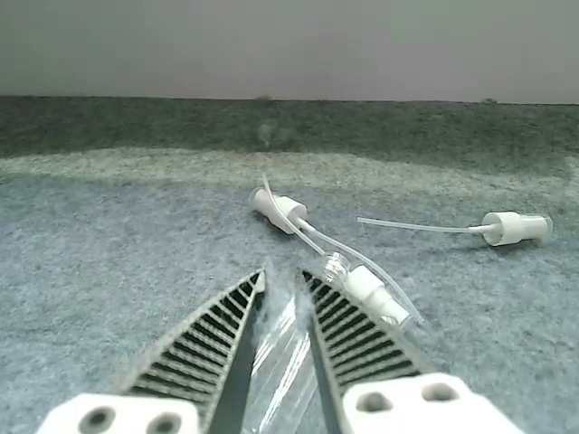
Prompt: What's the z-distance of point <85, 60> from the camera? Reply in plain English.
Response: Point <85, 60> is at a depth of 0.424 metres.

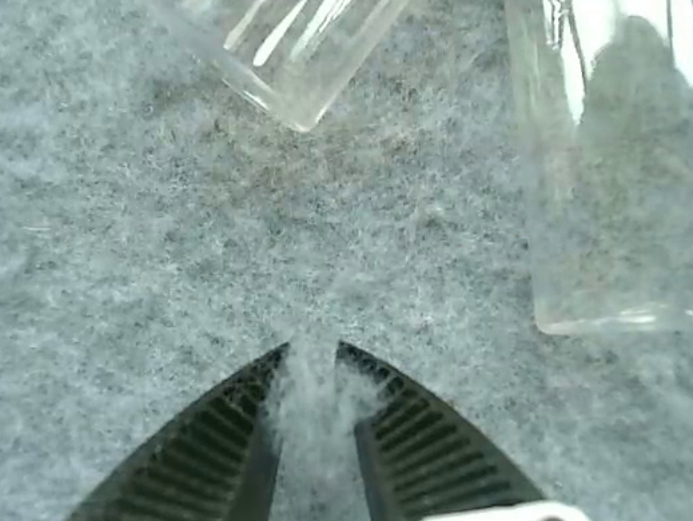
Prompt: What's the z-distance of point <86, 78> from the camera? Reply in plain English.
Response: Point <86, 78> is at a depth of 0.144 metres.

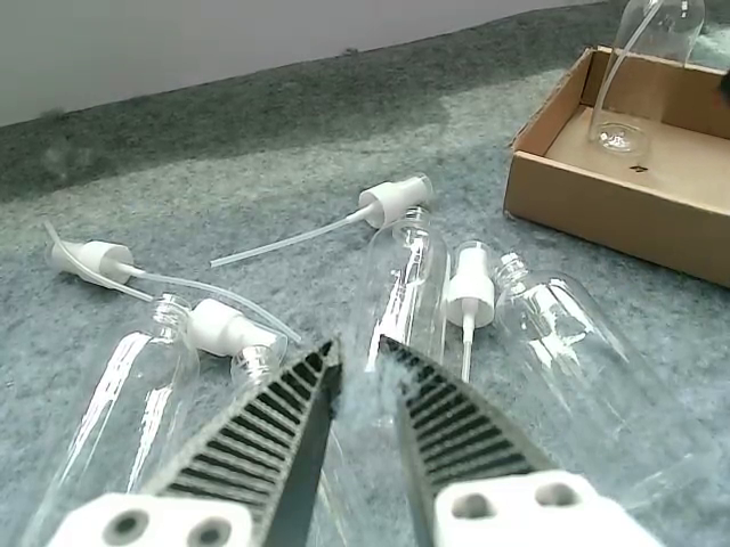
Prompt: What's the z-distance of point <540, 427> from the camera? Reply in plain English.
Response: Point <540, 427> is at a depth of 0.210 metres.

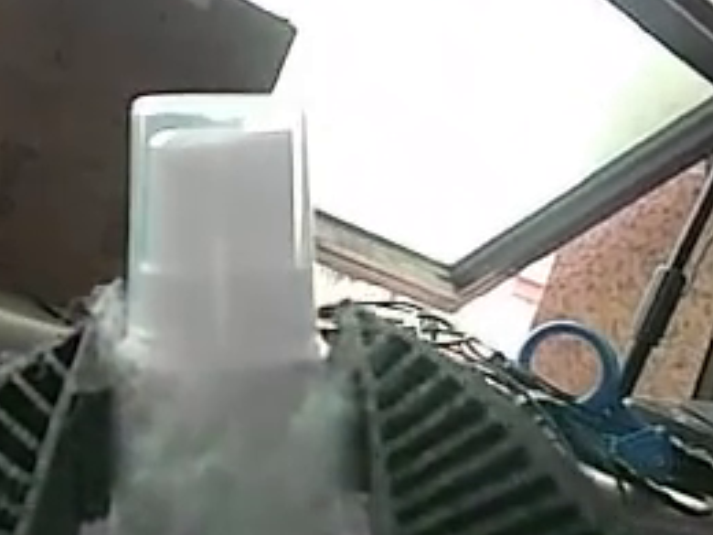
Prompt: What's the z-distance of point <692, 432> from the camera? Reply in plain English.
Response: Point <692, 432> is at a depth of 1.147 metres.

